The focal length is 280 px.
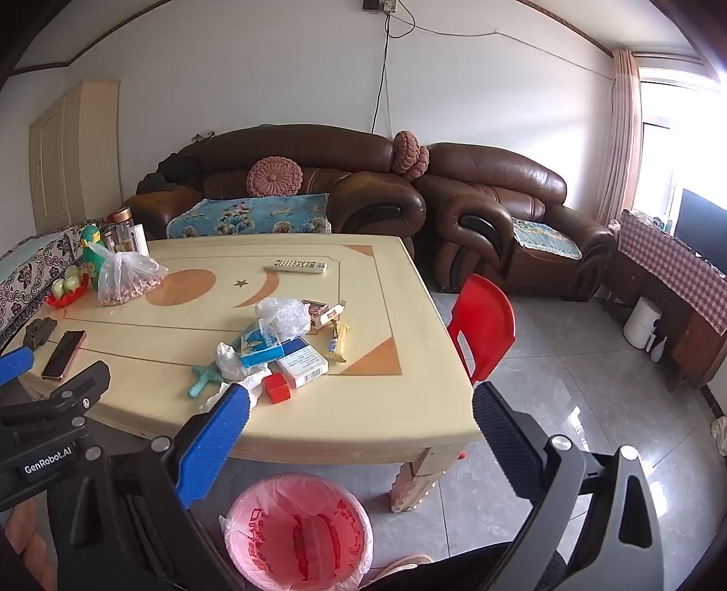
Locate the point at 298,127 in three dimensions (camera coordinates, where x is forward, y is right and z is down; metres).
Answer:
(1.683, -0.444, -1.301)

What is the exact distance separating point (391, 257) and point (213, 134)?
197.6 cm

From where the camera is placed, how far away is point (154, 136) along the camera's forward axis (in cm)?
161.9

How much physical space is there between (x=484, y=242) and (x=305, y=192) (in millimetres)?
1160

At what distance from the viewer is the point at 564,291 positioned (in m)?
1.60

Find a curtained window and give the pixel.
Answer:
(673, 150)

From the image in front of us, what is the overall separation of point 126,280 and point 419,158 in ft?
6.10

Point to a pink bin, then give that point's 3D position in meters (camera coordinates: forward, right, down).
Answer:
[300, 530], at (0.535, -0.153, 0.572)

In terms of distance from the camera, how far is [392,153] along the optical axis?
175.1 cm

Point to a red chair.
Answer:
[484, 325]

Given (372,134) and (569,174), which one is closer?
(372,134)

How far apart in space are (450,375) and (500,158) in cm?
205.7

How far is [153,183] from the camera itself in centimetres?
127.8

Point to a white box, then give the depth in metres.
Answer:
[302,362], 0.420 metres

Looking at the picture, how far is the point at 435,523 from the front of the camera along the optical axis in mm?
575

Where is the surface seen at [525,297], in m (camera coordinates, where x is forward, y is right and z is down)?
(1.671, 1.134, -0.068)

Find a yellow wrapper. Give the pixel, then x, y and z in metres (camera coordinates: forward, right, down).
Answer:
(339, 346), at (0.456, -0.034, 0.064)

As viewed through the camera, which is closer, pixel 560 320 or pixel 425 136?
pixel 560 320

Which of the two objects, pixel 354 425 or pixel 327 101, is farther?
pixel 327 101

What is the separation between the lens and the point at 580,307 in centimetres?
162.5

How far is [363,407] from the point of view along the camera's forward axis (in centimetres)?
38.4

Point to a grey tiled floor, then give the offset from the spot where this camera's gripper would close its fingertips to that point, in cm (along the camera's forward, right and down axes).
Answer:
(568, 409), offset (75.5, 88.7, 40.1)

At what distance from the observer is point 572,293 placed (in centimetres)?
163.0
